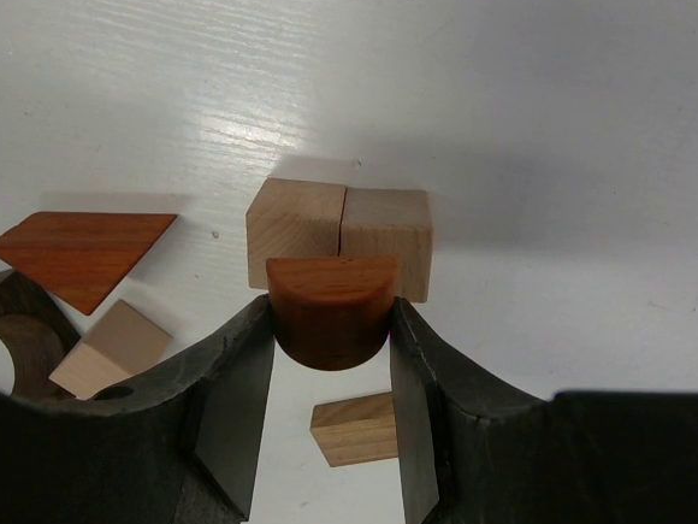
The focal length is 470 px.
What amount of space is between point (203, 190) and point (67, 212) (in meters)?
0.057

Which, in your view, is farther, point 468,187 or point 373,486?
point 373,486

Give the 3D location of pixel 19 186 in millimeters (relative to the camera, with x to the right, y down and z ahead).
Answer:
(-128, -30, 182)

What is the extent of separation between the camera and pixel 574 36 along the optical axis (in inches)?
5.65

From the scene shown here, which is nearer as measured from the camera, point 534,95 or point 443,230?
point 534,95

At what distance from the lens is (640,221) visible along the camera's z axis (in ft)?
0.570

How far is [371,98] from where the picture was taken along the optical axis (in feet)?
0.515

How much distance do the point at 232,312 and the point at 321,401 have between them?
6.5cm

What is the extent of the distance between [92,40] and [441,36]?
0.373 ft

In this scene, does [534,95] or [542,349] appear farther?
[542,349]

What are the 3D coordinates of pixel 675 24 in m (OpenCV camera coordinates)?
(0.099, -0.072, 0.140)

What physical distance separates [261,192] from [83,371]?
0.350 ft

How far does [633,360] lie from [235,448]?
188 millimetres

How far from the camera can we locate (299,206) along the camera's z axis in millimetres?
154

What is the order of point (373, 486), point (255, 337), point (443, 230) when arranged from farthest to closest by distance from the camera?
1. point (373, 486)
2. point (443, 230)
3. point (255, 337)

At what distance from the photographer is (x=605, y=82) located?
5.90 inches

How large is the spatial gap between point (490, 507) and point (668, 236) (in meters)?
0.170

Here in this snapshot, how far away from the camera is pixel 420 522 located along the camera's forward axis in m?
0.077

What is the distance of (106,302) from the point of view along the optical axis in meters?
0.209

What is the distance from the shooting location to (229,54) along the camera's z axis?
0.499ft

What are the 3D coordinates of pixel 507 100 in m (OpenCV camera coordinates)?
(0.052, -0.053, 0.155)

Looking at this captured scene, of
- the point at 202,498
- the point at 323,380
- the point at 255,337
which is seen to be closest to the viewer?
the point at 202,498

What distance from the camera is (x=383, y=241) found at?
0.492 feet
